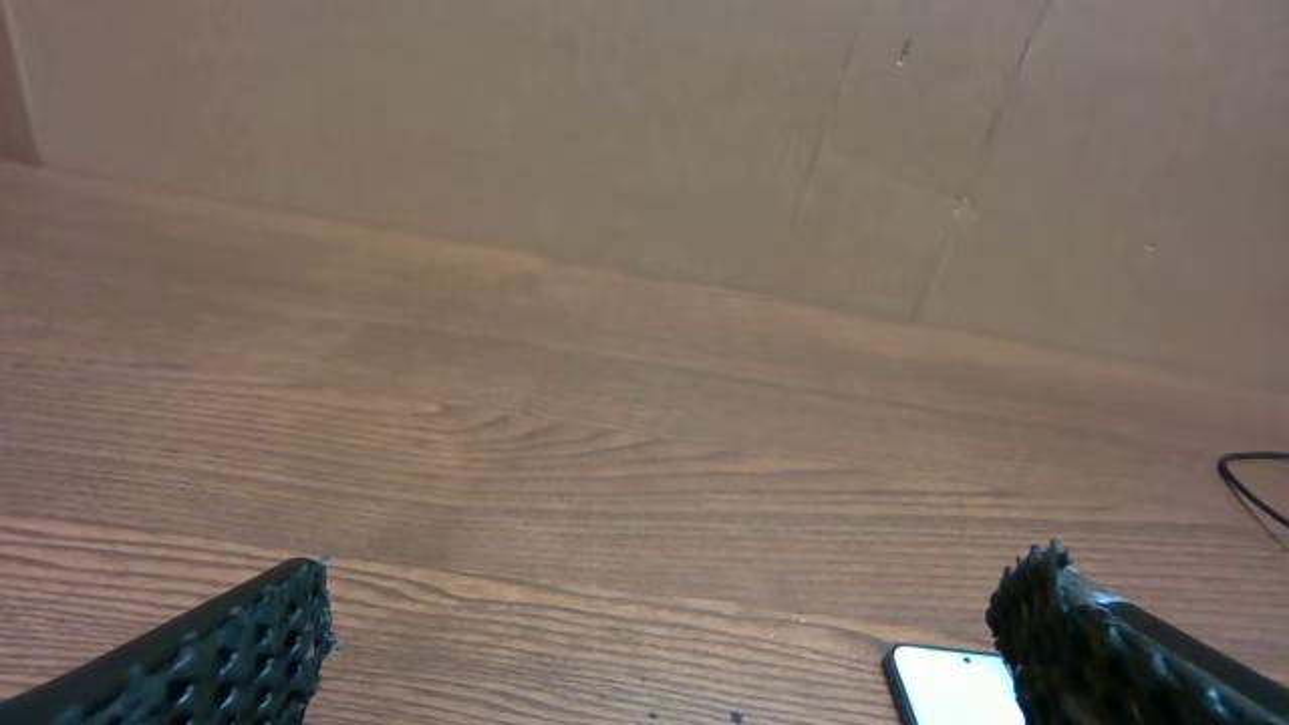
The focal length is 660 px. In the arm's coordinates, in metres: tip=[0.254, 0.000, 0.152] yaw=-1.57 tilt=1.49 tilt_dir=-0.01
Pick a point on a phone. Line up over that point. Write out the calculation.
Phone: at (951, 683)
Where the gripper would land: below the image
Gap right in the image ~ 0.170 m
Gap up in the image ~ 0.110 m
Image right, in the arm's axes = (cos(yaw), sin(yaw)) = (cos(-1.57), sin(-1.57)) = (0.001, -1.000)
Image up, in the arm's axes = (-sin(yaw), cos(yaw)) = (1.000, 0.001)
Move = gap right * image right + gap up * image up = 0.170 * (0.001, -1.000) + 0.110 * (1.000, 0.001) = (0.110, -0.170) m
Goal = tip + move = (0.254, 0.000) + (0.110, -0.170) = (0.364, -0.170) m
Distance to move = sqrt(0.110**2 + (-0.170)**2) = 0.202 m
Lined up already (within 0.02 m)? 0.202 >= 0.02, so no
